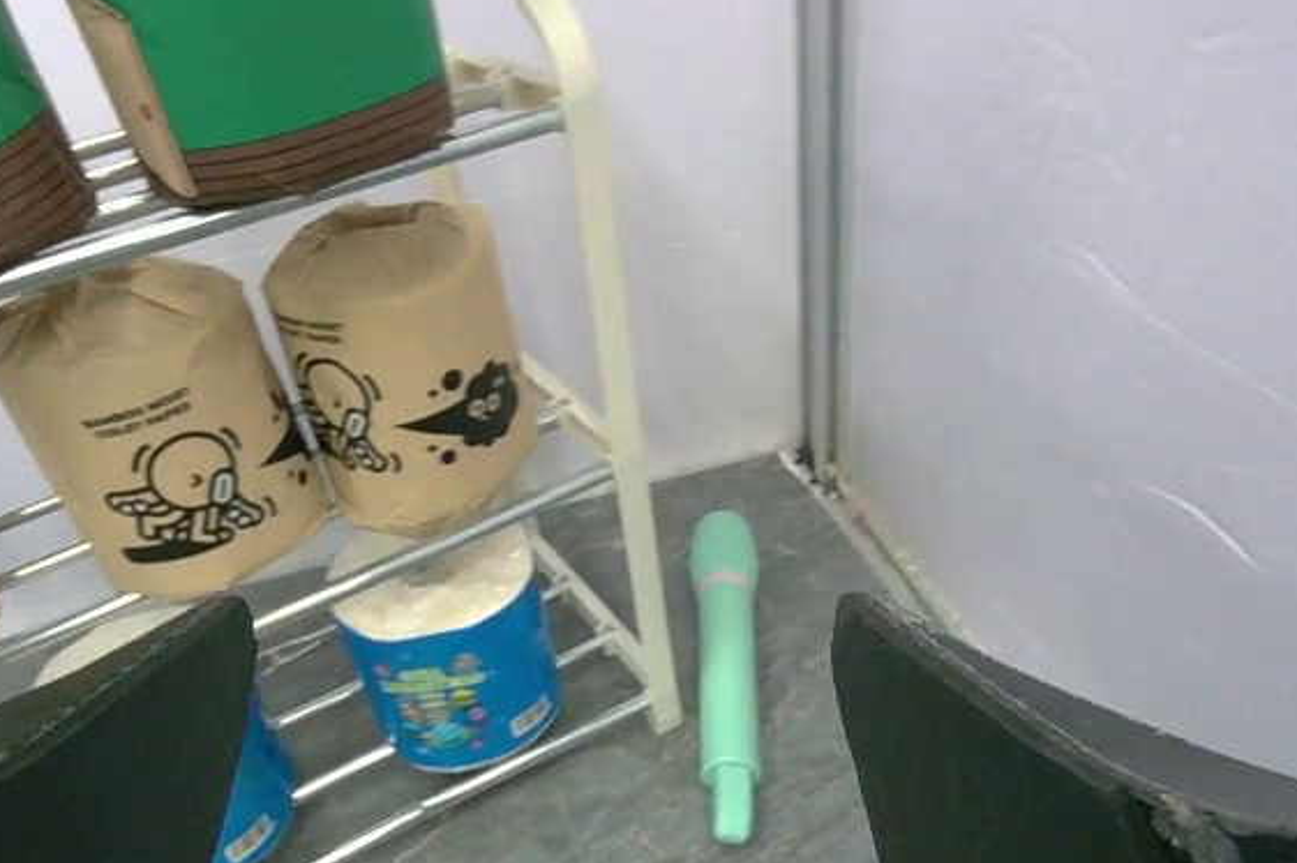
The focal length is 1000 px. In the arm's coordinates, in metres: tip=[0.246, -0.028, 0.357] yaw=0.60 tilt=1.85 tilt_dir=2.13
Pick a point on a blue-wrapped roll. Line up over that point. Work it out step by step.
Blue-wrapped roll: pixel (451, 661)
Where the gripper would land: below the picture
Gap right in the picture ≈ -0.087 m
Gap up in the picture ≈ 0.245 m
Picture right, in the arm's axes = (cos(yaw), sin(yaw)) = (cos(0.60), sin(0.60)) = (0.825, 0.565)
Picture up, in the arm's axes = (-sin(yaw), cos(yaw)) = (-0.565, 0.825)
Move = gap right × picture right + gap up × picture up = -0.087 × (0.825, 0.565) + 0.245 × (-0.565, 0.825) = (-0.210, 0.153) m
New position = tip + move = (0.246, -0.028) + (-0.210, 0.153) = (0.036, 0.125) m
Distance to move = √((-0.210)² + 0.153²) = 0.260 m
Lined up to begin with (within 0.02 m)? 0.260 ≥ 0.02, so no
